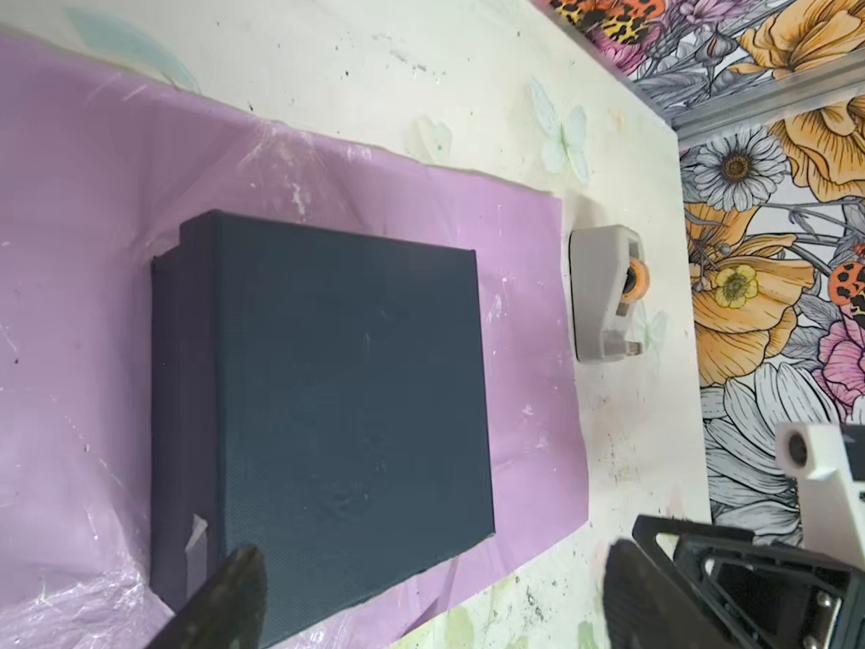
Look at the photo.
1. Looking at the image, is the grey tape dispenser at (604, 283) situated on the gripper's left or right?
Should be right.
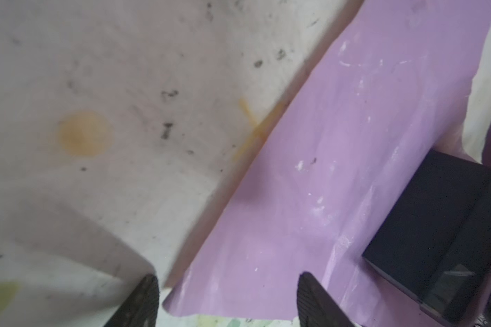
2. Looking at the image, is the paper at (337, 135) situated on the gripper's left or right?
Should be right.
